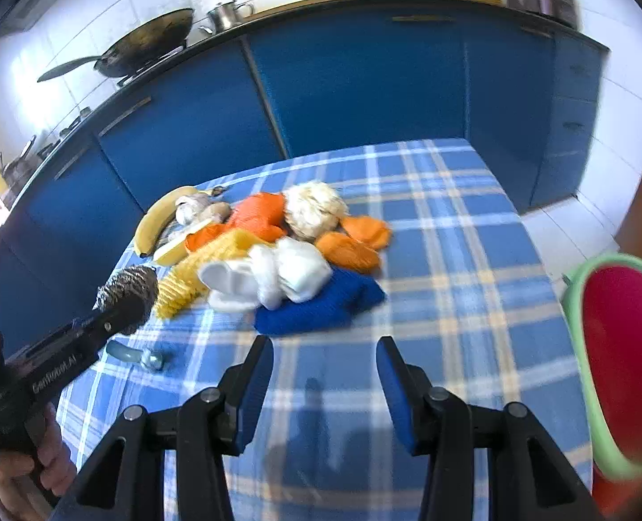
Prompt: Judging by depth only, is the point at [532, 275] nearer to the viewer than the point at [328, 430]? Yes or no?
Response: No.

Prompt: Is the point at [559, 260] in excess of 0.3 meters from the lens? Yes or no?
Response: Yes.

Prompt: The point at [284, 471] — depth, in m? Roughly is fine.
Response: About 0.13 meters.

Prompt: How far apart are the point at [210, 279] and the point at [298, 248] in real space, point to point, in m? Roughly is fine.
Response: About 0.06 meters.

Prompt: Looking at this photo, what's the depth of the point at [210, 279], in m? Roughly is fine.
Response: About 0.17 meters.

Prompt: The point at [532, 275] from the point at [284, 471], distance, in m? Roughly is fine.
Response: About 0.24 meters.

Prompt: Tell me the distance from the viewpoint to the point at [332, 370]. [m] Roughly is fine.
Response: About 0.17 meters.

